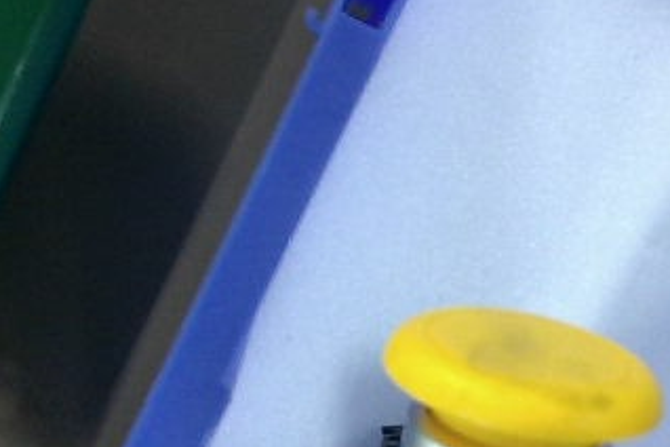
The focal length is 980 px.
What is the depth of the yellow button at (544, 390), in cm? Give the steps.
True span ~ 4.3 cm
Endpoints: (383, 358), (660, 413)
Span in the image = sqrt((660 - 383)**2 + (413 - 358)**2) = 282 px
Distance = focal length * true span / span in the image = 980 * 4.3 / 282 = 14.9 cm
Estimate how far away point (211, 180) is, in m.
0.320
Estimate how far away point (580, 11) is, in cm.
29.3
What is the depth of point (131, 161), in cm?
31.6
